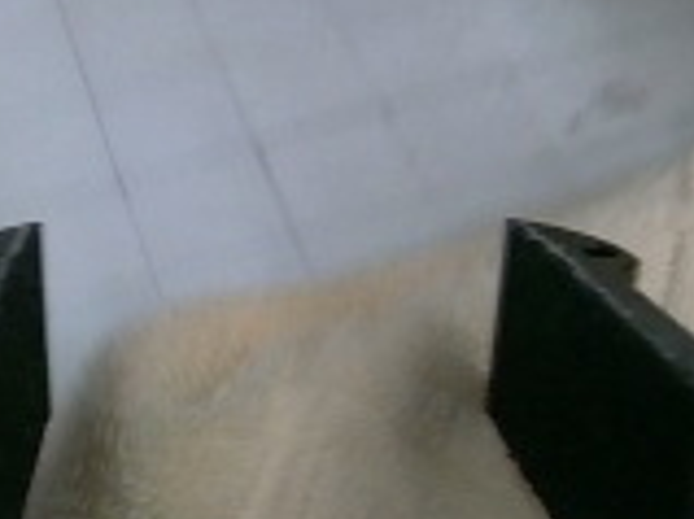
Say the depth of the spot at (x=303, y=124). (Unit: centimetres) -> 16.7 centimetres
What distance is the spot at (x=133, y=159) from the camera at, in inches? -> 6.3 inches
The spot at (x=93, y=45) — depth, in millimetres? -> 171 millimetres
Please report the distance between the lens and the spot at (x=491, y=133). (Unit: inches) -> 6.7 inches
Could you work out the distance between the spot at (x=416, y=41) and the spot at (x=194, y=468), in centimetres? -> 8.9 centimetres
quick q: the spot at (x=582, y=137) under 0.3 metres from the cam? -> Yep
